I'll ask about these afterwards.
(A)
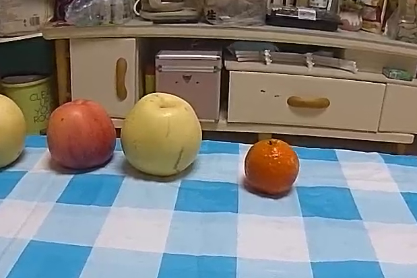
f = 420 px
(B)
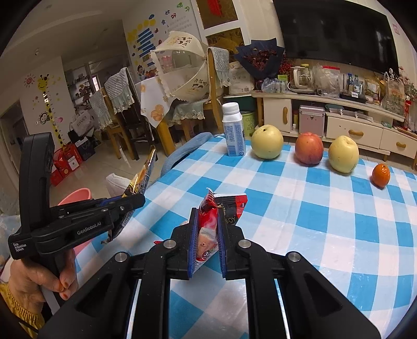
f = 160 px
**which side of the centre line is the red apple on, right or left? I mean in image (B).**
right

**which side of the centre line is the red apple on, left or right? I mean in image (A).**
left

